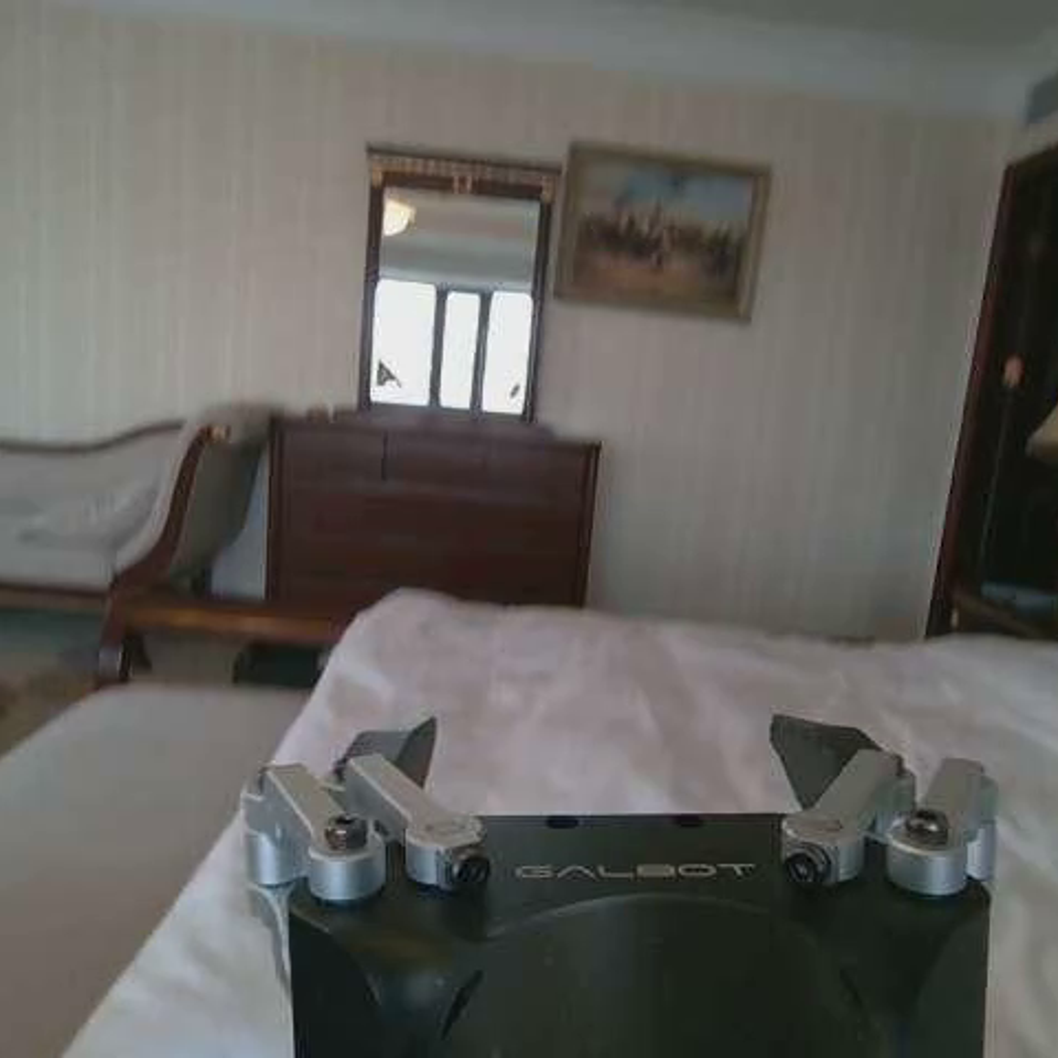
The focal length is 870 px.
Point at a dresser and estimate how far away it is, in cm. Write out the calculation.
Pixel: (466, 508)
Opposite edges: (269, 507), (591, 519)
Size in the image = sqrt((591 - 269)^2 + (519 - 507)^2) = 322 px
True size: about 113.3 cm
Depth = focal length * true size / size in the image = 870 * 113.3 / 322 = 306.1 cm
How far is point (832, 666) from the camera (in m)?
1.549
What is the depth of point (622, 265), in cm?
342.6
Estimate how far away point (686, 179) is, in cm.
338.6
